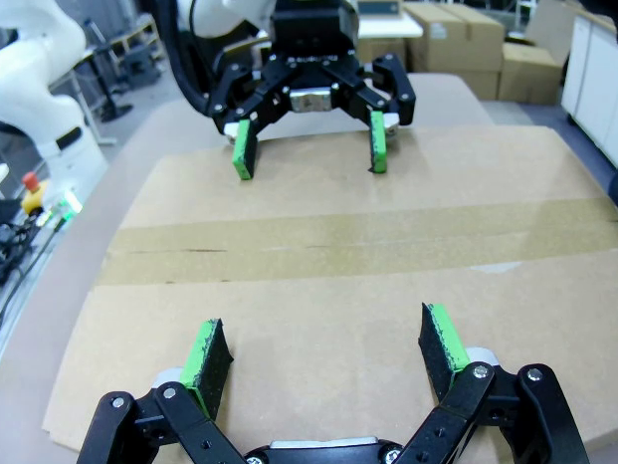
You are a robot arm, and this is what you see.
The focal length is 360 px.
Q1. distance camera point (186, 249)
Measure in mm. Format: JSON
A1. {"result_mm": 199}

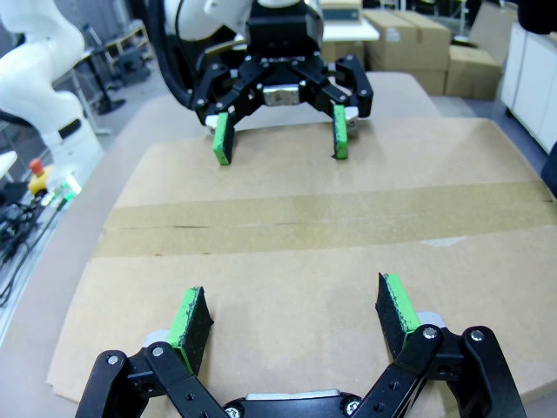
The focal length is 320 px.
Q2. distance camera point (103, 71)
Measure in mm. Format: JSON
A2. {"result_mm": 3174}

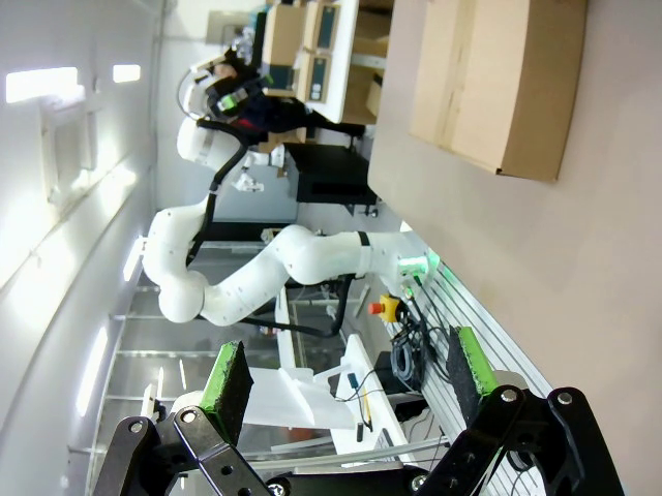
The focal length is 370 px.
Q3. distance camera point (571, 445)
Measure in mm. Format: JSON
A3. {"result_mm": 73}

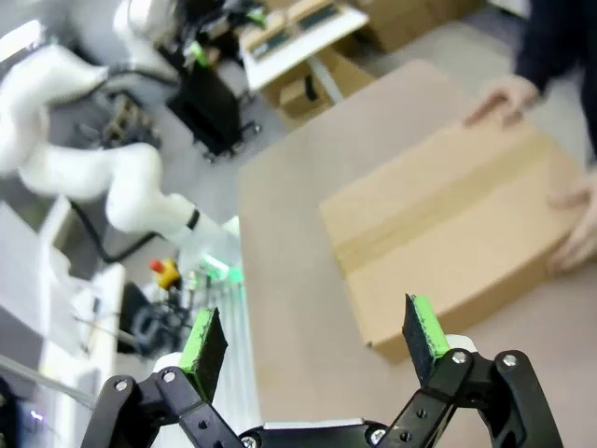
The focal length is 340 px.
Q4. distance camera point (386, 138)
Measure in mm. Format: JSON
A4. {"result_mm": 688}

